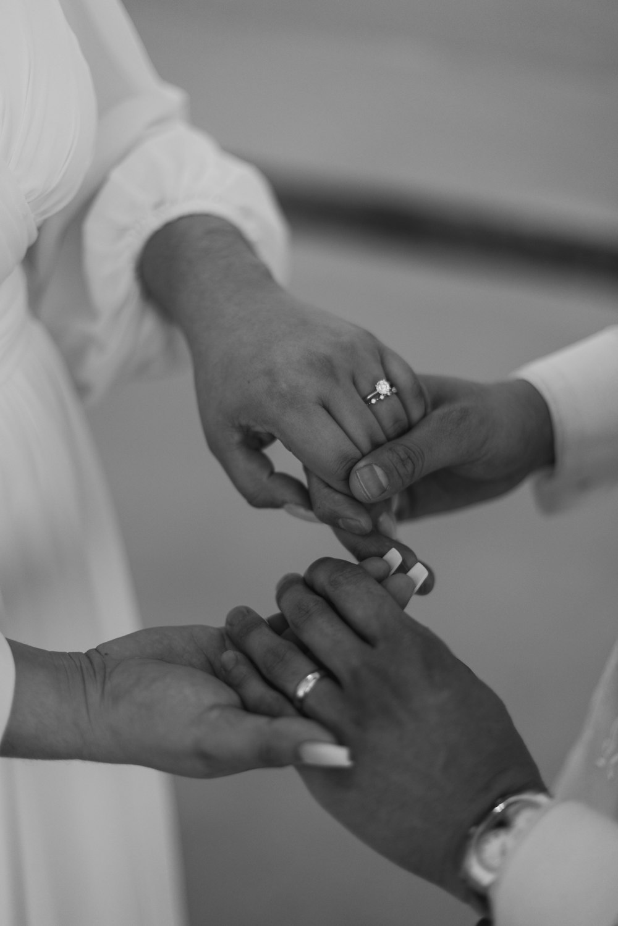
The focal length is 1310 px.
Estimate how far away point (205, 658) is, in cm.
65.0
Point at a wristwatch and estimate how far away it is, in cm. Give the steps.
Location: (499, 840)
Opposite edges: (469, 886), (531, 791)
Span in the image = sqrt((531 - 469)^2 + (886 - 791)^2) = 113 px
Real span: about 5.0 cm
Depth = focal length * real span / span in the image = 1310 * 5.0 / 113 = 58.0 cm
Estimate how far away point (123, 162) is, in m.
0.792
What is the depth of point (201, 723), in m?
0.576
